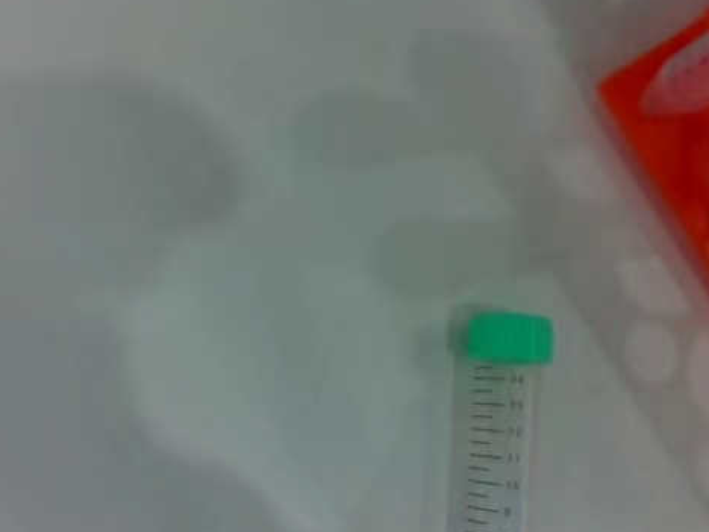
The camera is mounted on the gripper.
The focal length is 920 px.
Q1. How far does the tube at (496, 491) lie from the point of view of this shot in centimetres?
A1. 23

Q2. Depth estimate for the surface at (3, 21), please. I need it in centimetres.
A2. 22

Q3. How far is the tube at (496, 491) away from the surface at (629, 331) in centimetres?
A3. 6

